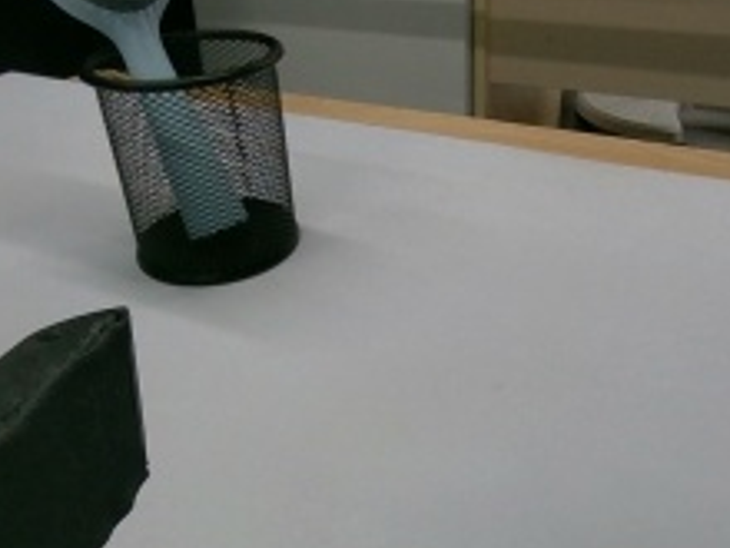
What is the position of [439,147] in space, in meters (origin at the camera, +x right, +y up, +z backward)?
(0.049, 0.083, -0.474)

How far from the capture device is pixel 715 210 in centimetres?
37.1

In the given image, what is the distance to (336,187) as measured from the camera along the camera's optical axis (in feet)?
1.410

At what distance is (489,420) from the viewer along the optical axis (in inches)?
9.96

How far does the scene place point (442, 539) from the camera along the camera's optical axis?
8.29 inches

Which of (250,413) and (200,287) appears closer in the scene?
(250,413)

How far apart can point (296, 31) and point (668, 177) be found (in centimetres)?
144.8

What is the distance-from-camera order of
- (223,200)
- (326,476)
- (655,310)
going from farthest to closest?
(223,200) → (655,310) → (326,476)

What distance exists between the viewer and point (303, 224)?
39.3 cm

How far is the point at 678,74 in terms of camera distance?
4.494 feet

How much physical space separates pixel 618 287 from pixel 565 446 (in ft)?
0.347

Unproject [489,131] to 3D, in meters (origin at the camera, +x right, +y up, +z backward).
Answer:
(0.096, 0.109, -0.553)

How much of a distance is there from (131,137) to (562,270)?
0.201m

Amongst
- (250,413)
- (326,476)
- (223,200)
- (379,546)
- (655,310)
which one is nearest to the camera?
(379,546)

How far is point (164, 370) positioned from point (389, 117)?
13.94 inches

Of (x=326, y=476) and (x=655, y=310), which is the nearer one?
(x=326, y=476)

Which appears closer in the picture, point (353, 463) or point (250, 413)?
point (353, 463)

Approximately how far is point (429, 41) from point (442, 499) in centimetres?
146.2

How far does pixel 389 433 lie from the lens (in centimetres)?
25.0

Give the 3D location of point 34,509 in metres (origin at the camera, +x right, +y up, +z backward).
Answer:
(-0.031, -0.023, -0.070)

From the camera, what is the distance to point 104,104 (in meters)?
0.314

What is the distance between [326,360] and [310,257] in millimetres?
85

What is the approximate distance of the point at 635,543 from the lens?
204 mm
